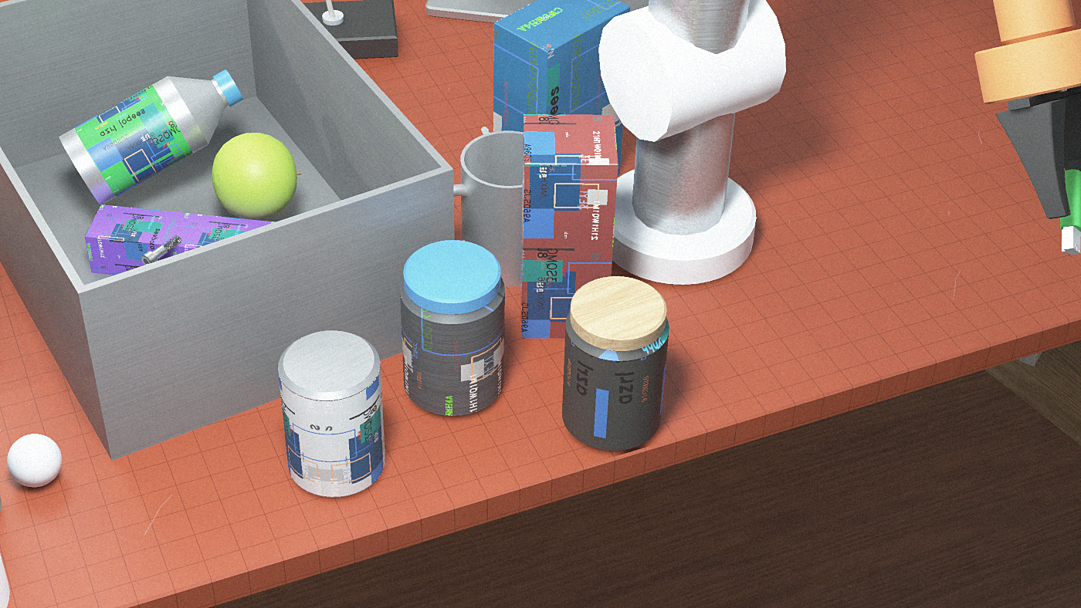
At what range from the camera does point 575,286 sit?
4.704ft

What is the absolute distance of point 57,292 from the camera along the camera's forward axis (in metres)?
1.32

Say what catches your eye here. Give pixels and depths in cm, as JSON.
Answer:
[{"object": "plug", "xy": [1075, 217], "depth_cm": 111.4}, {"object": "bottle", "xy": [148, 132], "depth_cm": 150.0}]

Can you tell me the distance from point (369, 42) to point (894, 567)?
3.632ft

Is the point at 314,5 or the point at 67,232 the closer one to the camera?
the point at 67,232

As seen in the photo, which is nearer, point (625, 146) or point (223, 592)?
point (223, 592)

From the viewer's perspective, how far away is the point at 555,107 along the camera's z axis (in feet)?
4.97

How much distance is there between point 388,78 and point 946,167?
0.55 m

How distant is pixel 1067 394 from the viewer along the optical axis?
8.742 ft

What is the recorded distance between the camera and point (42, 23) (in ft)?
5.10

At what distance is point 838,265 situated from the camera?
155.1 centimetres

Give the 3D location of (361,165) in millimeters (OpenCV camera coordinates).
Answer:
(-154, -119, 1523)

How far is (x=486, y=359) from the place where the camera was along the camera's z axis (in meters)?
1.37

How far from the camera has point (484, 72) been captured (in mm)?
1766

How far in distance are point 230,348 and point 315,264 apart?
92 mm

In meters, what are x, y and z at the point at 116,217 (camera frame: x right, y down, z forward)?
(-0.362, -0.074, 1.510)

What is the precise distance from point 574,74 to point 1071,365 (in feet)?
4.81

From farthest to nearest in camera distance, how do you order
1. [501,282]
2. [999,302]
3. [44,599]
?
1. [999,302]
2. [501,282]
3. [44,599]
